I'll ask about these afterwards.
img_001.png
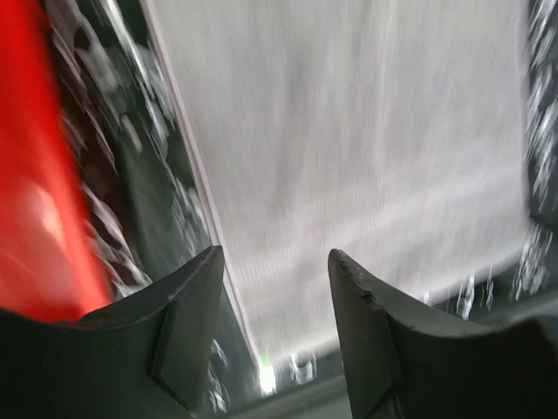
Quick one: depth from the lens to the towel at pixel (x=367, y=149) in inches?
12.4 in
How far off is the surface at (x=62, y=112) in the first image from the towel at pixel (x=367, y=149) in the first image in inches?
9.7 in
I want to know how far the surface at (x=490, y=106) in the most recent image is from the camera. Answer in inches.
13.9 in
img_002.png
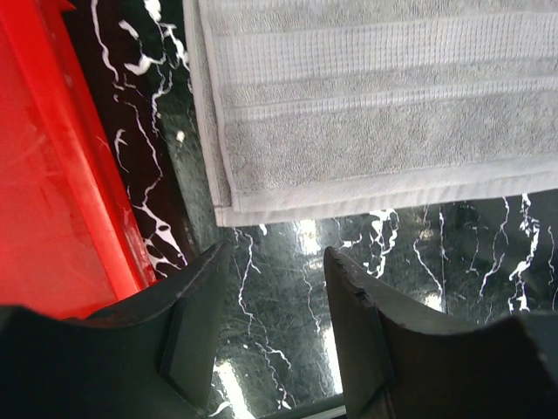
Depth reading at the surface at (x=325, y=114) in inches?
9.1 in
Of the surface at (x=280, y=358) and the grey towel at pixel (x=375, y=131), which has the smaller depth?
the grey towel at pixel (x=375, y=131)
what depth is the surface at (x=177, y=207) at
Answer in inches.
9.4 in
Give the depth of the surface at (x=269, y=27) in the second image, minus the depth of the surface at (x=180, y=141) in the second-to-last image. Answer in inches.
-2.1 in
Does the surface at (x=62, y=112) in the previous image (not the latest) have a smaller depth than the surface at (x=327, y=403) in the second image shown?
yes
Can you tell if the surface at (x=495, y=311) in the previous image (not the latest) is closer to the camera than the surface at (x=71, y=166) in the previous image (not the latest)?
no
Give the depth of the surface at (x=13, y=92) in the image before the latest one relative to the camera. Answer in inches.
8.3 in
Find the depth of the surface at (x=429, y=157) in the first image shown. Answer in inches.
13.4 in
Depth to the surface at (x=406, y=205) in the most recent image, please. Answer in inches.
10.2 in
